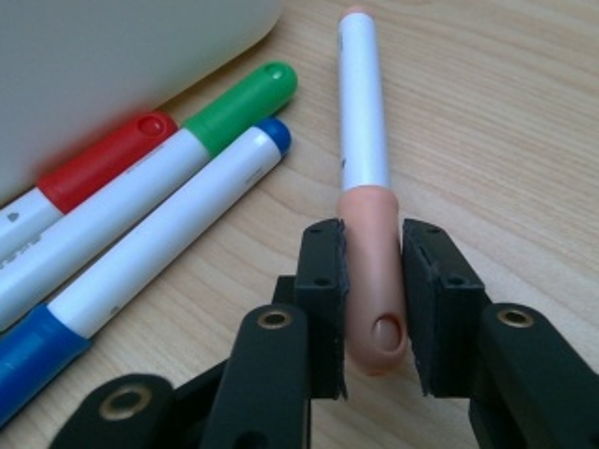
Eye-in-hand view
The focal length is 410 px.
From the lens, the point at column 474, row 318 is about 2.7 in away.
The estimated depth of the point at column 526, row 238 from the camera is 4.9 in.
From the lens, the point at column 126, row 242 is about 4.9 in away.
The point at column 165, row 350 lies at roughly 4.8 in from the camera.
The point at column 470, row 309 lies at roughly 2.7 in from the camera.
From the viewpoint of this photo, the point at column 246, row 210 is 5.6 in away.
